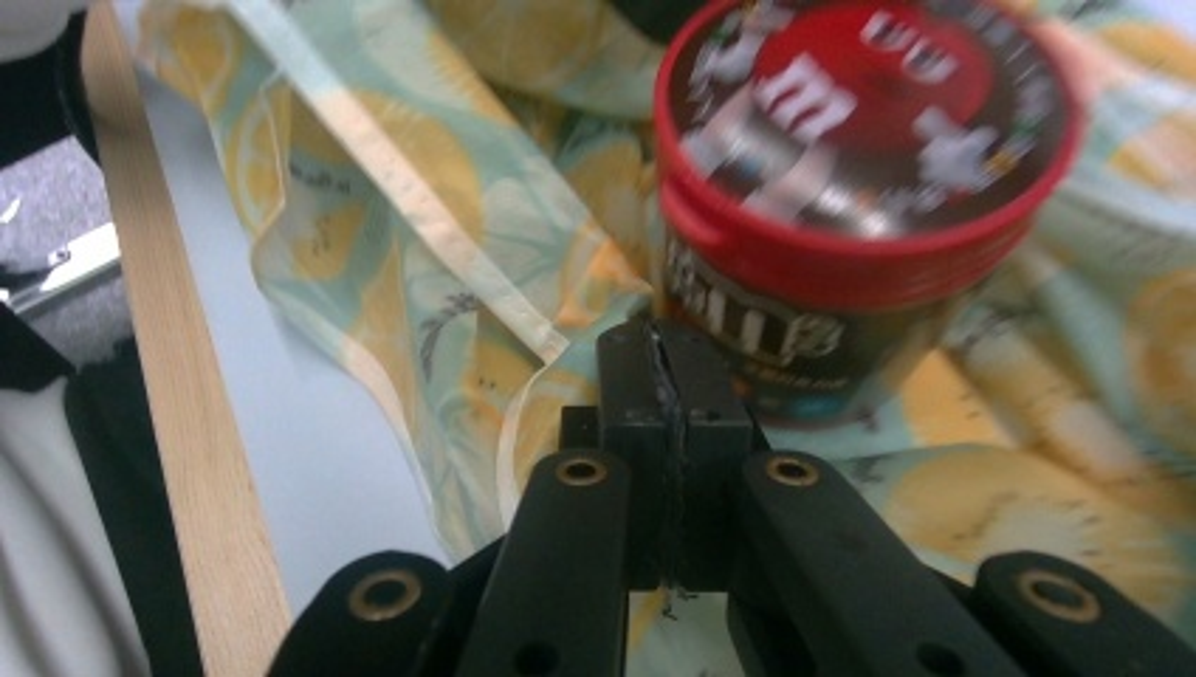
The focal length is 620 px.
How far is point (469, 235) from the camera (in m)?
0.119
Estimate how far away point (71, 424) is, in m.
0.278
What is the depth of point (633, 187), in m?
0.176
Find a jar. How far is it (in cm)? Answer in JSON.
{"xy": [861, 156], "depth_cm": 8.7}
